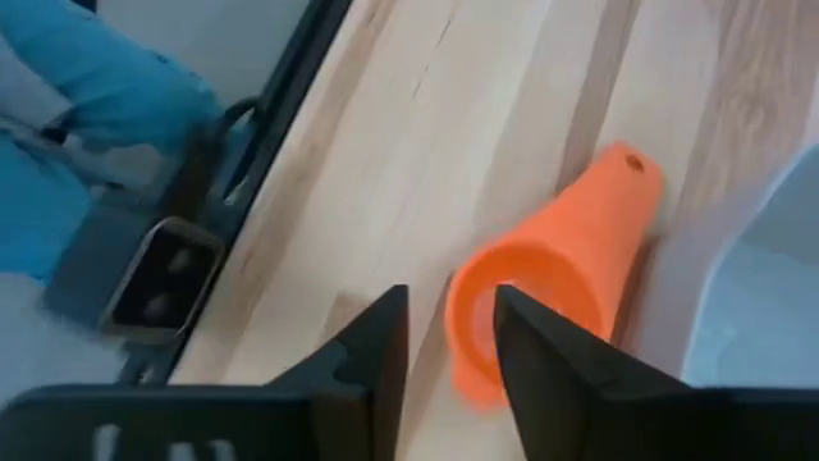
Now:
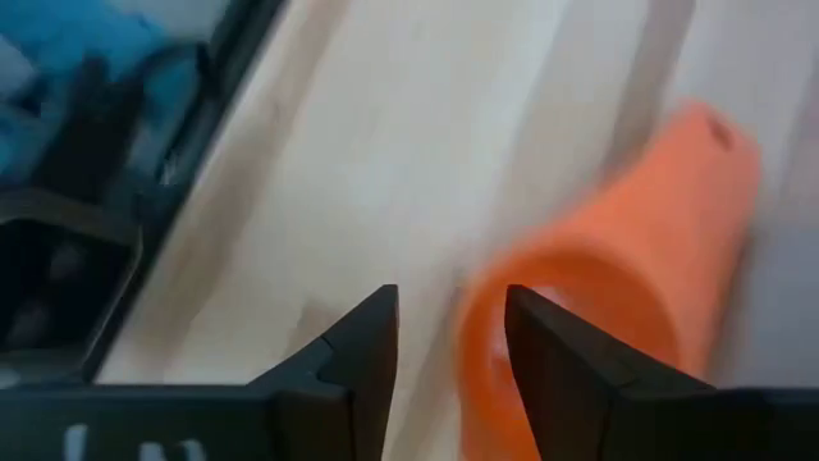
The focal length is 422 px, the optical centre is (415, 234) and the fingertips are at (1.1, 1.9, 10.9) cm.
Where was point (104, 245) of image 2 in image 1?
[204, 249]
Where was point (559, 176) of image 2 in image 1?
[521, 194]
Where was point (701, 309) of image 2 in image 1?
[617, 291]
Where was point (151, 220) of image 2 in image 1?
[225, 234]
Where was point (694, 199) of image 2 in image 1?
[611, 212]
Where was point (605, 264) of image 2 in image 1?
[549, 257]
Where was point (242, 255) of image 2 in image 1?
[289, 258]
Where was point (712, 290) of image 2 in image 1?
[624, 276]
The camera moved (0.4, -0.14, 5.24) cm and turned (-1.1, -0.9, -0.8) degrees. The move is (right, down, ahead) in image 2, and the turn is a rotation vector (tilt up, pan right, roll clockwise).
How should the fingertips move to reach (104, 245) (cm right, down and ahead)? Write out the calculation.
Same point in image 1: (204, 249)
Lens distortion: small
Corrected for the turn = (204, 249) rotated by (1.1, 0.9, 0.8) degrees = (212, 238)
Shift in x = 212 - 104 = 108 px
Pixels from centre = 212 - 415 = -203 px
Depth = (focal length * move right - pixels from centre * move ahead) / shift = (422 * 0.4 - (-203) * 5.24) / 108 = (168.8 - (-1063.72)) / 108 = 1232.52 / 108 = 11.4 cm
Right of the camera ≈ -8.6 cm
Down from the camera ≈ 0.3 cm
Offset = (right, down, depth) - fingertips = (-8.6, 0.3, 11.4) - (1.1, 1.9, 10.9) = (-9.7, -1.6, 0.5) cm
Between the fingers? no
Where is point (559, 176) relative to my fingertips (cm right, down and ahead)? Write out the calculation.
Same point in image 1: (521, 194)
Lens distortion: small
Corrected for the turn = (521, 194) rotated by (1.1, 0.9, 0.8) degrees = (529, 187)
Shift in x = 529 - 559 = -30 px
Pixels from centre = 529 - 415 = 114 px
Depth = (focal length * move right - pixels from centre * move ahead) / shift = (422 * 0.4 - 114 * 5.24) / (-30) = (168.8 - 597.36) / (-30) = -428.56 / (-30) = 14.3 cm
Right of the camera = (x - centre x) * depth / focal length = (559 - 415) * 14.3 / 422 = 4.9 cm
Down from the camera = (y - centre y) * depth / focal length = (176 - 234) * 14.3 / 422 = -2.0 cm
Offset = (right, down, depth) - fingertips = (4.9, -2.0, 14.3) - (1.1, 1.9, 10.9) = (3.8, -3.9, 3.4) cm
Between the fingers? no
